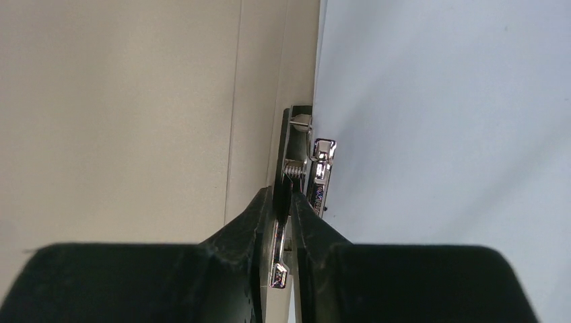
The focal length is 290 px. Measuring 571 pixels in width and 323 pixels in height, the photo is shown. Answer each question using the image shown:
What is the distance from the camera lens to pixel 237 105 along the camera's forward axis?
0.144m

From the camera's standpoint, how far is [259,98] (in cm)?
14.3

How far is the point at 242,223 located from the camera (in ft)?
0.315

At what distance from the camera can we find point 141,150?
0.502ft

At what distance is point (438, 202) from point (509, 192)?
3.8 cm

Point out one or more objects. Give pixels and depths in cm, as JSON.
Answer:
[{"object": "chrome spring clip", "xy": [316, 165], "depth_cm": 14.2}, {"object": "brown card", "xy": [135, 108], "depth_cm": 14.6}]

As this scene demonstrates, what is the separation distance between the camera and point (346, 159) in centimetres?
15.0

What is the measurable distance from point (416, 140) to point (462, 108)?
0.026 metres

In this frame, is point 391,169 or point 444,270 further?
point 391,169

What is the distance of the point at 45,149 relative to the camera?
15.4 centimetres

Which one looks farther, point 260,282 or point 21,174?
point 21,174

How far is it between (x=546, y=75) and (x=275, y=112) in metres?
0.129

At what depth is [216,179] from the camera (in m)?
0.157

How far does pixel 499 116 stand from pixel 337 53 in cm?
8.6

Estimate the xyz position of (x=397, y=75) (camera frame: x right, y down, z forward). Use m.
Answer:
(0.052, -0.041, 0.137)

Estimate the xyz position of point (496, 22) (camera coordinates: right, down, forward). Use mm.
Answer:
(94, -63, 129)

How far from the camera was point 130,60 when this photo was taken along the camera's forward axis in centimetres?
13.9
